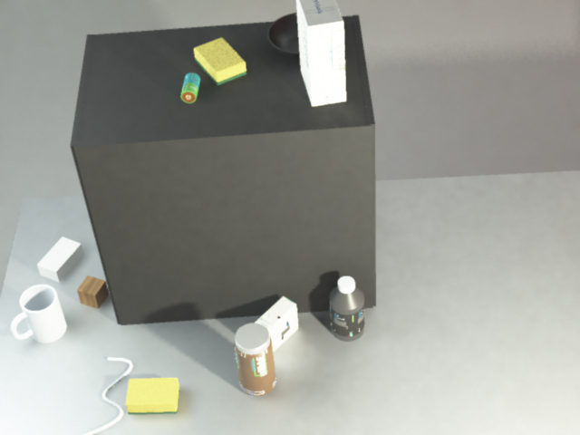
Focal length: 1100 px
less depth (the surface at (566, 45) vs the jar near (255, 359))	The jar near (255, 359).
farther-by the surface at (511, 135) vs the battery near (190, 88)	150 cm.
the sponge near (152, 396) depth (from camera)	196 cm.
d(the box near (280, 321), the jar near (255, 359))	14 cm.
